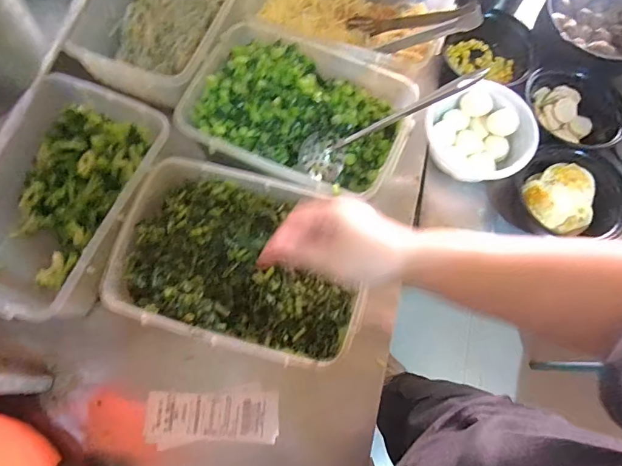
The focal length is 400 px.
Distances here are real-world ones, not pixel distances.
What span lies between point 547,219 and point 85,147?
68.6cm

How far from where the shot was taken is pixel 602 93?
2.228 feet

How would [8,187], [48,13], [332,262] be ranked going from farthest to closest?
[8,187], [48,13], [332,262]

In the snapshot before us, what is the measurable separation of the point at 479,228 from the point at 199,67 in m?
0.48

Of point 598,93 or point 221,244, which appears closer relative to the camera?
point 221,244

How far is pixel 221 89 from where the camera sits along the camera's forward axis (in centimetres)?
57.3

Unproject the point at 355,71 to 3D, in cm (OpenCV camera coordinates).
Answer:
(6.5, -23.9, 59.6)

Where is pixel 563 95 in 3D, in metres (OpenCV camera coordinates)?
(0.432, -0.235, 0.688)

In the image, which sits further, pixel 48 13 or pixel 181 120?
pixel 181 120

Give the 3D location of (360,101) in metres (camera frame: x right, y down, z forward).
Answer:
(0.072, -0.193, 0.592)

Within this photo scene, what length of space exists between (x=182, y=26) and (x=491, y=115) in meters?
0.53

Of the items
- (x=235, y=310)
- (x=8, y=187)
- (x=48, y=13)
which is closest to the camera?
(x=48, y=13)

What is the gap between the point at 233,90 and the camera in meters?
0.57

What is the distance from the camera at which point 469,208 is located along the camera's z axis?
637mm

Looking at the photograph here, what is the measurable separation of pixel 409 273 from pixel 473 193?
1.192 ft

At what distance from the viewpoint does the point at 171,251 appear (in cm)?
50.6

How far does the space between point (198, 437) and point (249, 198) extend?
12.11 inches

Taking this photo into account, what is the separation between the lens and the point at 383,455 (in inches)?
26.27

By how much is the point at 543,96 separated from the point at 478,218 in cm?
25.0

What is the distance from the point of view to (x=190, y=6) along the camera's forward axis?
2.211 feet

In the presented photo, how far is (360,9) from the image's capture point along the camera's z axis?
2.304ft

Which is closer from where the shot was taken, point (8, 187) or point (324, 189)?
point (324, 189)

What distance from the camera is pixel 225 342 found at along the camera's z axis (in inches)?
17.84
